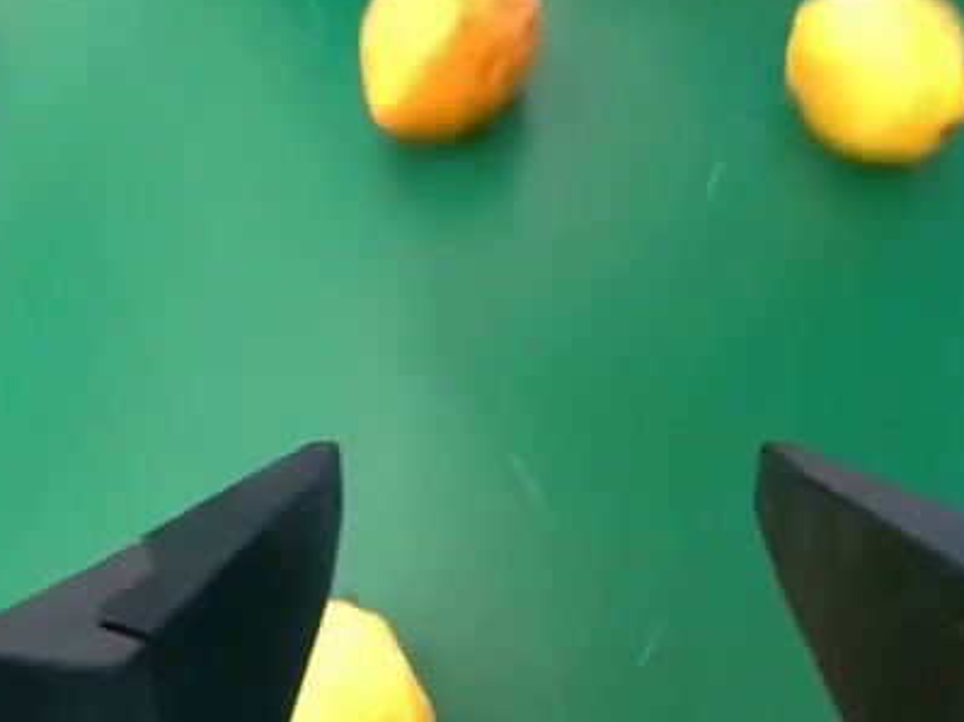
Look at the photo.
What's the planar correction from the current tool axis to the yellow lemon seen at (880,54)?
124 millimetres right, 61 millimetres up.
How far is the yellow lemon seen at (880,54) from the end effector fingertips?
231 millimetres.
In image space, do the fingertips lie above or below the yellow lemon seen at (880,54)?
Below.
